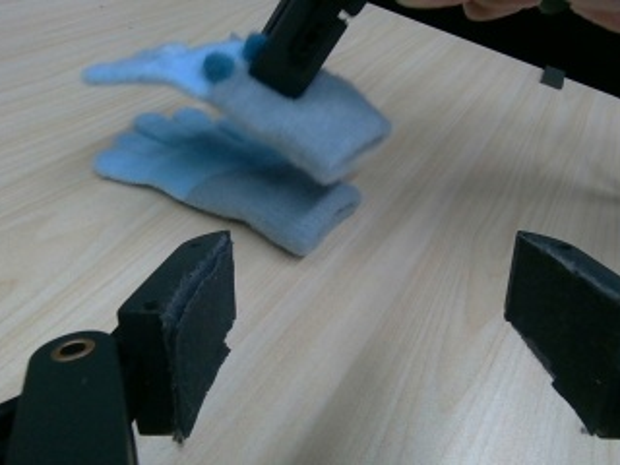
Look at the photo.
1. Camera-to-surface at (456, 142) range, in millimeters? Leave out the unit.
292
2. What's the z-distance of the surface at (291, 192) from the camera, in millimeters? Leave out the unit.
209
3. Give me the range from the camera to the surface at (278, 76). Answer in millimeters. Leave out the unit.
174
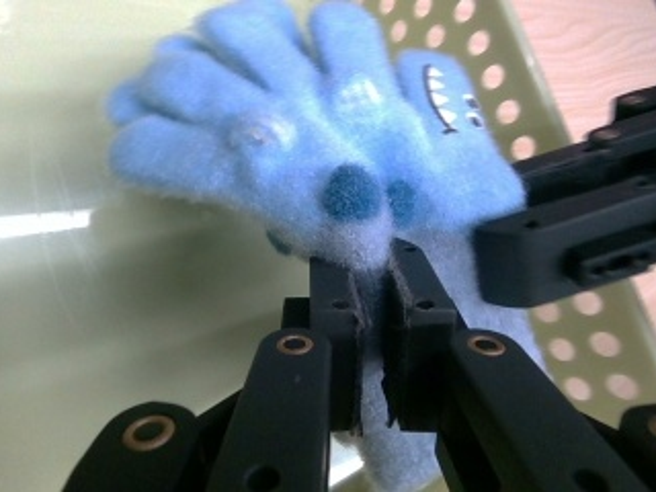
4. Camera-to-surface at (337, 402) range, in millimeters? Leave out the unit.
80
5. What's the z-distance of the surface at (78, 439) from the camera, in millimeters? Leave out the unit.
132
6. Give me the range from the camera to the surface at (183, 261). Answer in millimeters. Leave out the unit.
163
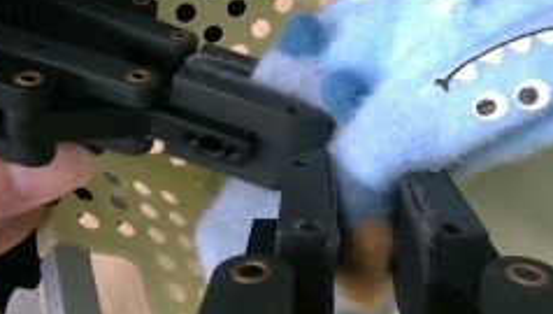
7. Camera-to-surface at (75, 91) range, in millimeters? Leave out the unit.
116
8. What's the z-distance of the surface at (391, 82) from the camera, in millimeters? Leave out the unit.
99
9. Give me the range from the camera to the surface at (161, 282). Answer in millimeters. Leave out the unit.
201
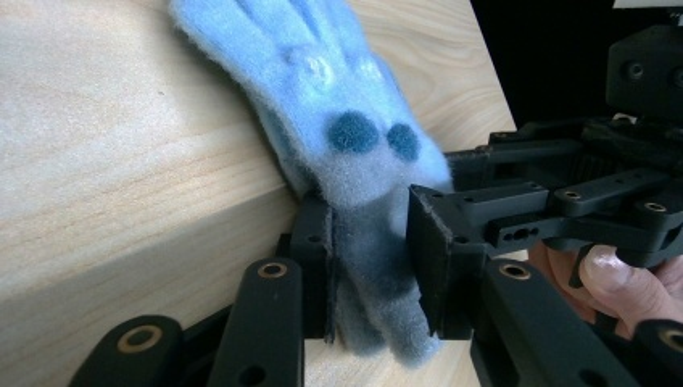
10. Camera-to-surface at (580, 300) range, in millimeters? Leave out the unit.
174
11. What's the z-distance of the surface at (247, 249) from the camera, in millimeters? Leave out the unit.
91
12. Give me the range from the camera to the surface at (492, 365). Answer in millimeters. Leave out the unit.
64
